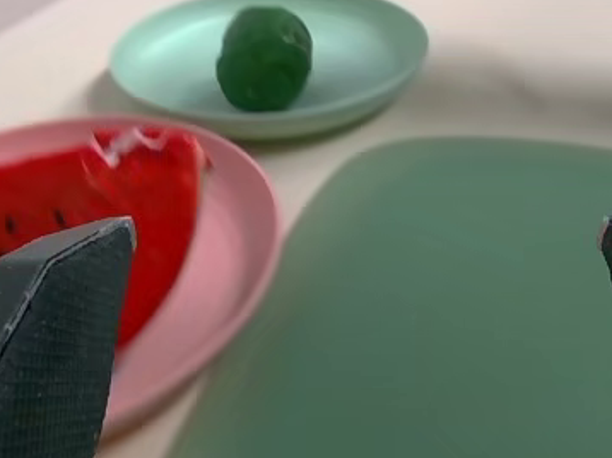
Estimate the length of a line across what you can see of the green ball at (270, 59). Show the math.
True span ≈ 5.0 cm
Opposite edges: (219, 59), (310, 59)
Span in the image = 310 − 219 = 91 px
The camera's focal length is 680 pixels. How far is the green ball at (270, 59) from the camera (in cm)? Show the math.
Depth = focal length × true span / span in the image = 680 × 5.0 / 91 = 37.4 cm
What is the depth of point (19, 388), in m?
0.066
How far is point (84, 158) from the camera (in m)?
0.252
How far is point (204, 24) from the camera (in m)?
0.484
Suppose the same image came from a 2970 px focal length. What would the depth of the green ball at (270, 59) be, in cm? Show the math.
Depth = focal length × true span / span in the image = 2970 × 5.0 / 91 = 163.2 cm
